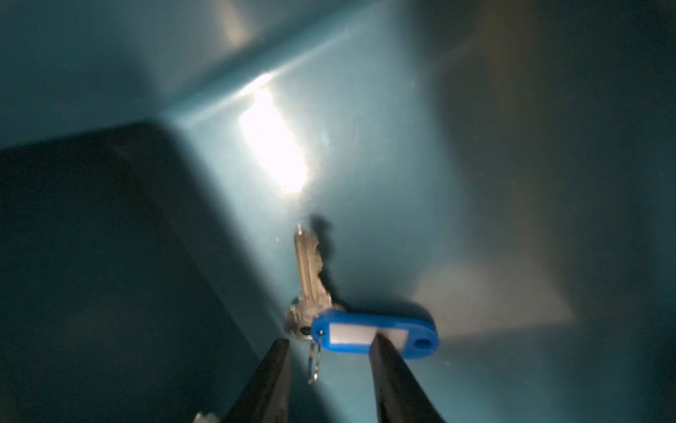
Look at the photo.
Q: Need the left-right offset of the silver key at pixel <313, 303> wrt the fingertips. In cm, please. Format: JSON Count right as positive.
A: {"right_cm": -0.8}
Q: For the blue oval plastic key tag at pixel <343, 332>, what's the left/right correction for the gripper, in cm? Format: JSON Positive means right.
A: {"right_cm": 0.5}
Q: What forward distance along the approach axis separates the fingertips from the silver key at pixel <313, 303>, in cm? Format: JSON
A: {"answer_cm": 0.7}
Q: How far vertically does the blue oval plastic key tag at pixel <343, 332> sit from the gripper's forward line, in the gripper's own frame, in cm? Format: JSON Positive means down.
A: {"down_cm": -0.5}
Q: What's the z-distance of the blue oval plastic key tag at pixel <343, 332> from the camera, in cm? Format: JSON
A: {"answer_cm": 9.5}
